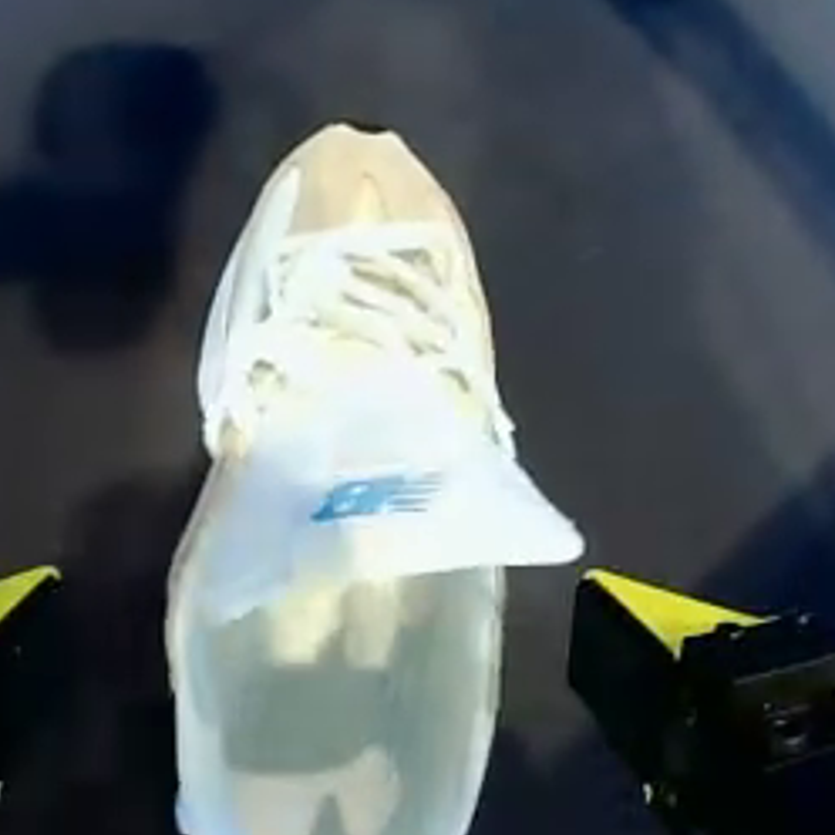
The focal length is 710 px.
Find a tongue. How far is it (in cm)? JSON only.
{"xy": [382, 483], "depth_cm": 12.7}
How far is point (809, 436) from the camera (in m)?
0.304
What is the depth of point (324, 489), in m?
0.126
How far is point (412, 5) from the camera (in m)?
0.363
